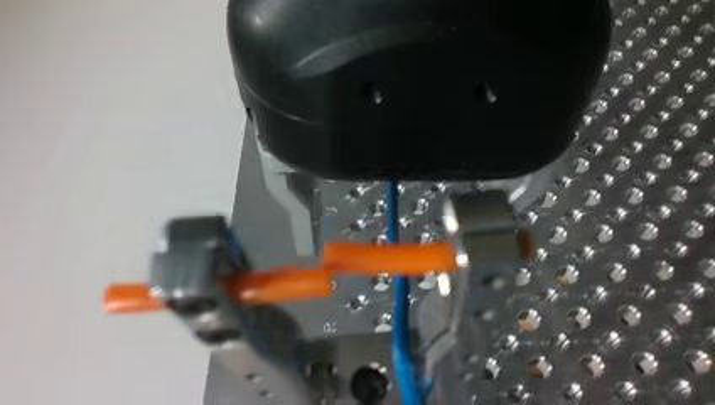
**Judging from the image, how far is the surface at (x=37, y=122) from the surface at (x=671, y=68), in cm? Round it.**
38 centimeters.

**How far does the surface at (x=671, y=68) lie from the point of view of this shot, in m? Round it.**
0.29 meters.

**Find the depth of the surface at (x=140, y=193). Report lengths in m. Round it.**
0.28 meters.

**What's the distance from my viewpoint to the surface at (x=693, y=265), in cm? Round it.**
22 centimeters.

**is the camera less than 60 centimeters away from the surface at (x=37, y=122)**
Yes.

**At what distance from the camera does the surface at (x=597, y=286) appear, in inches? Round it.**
9 inches.

